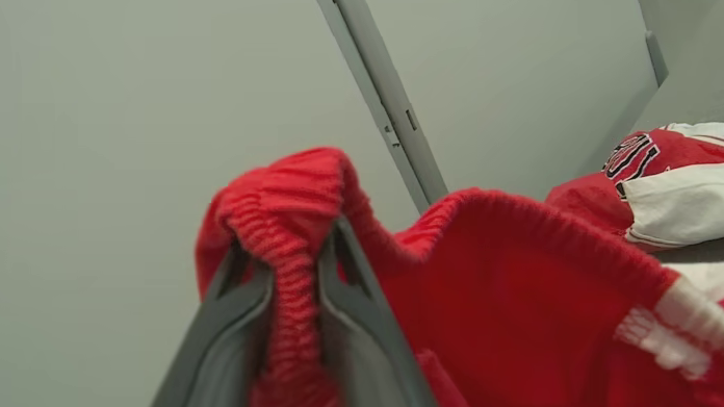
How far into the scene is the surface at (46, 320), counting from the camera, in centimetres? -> ~44.2cm.
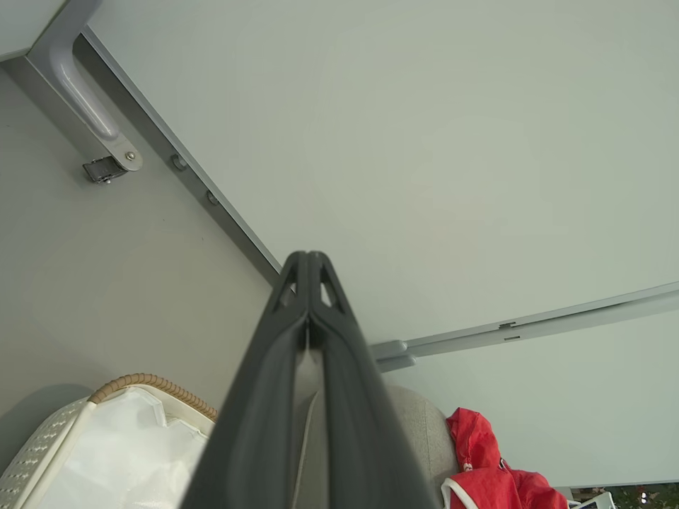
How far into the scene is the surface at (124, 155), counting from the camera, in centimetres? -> ~50.0cm.
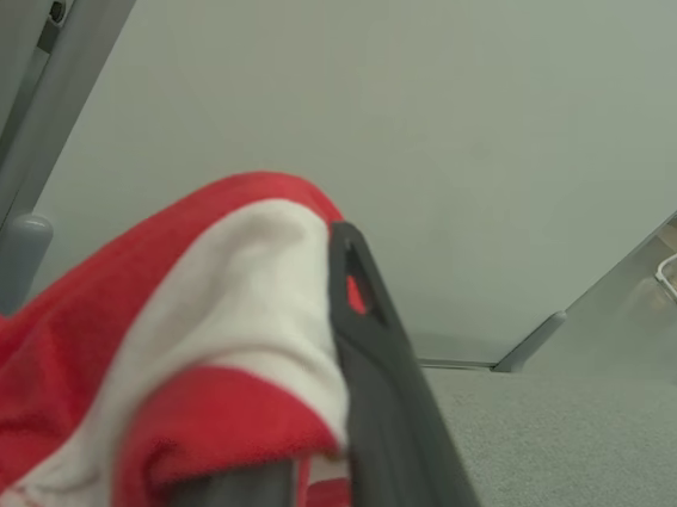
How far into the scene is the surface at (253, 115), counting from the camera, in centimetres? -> ~52.4cm.
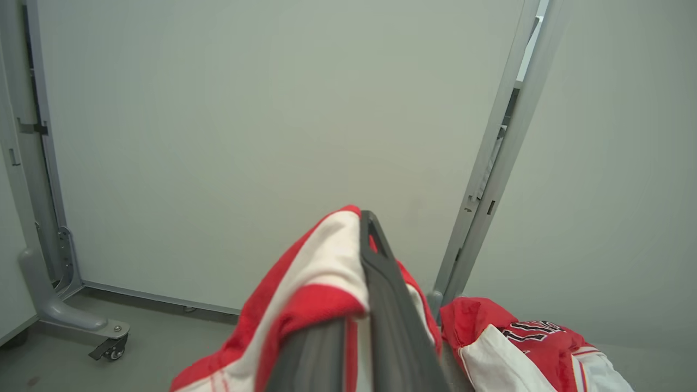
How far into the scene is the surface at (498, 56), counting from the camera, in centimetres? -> ~52.1cm.
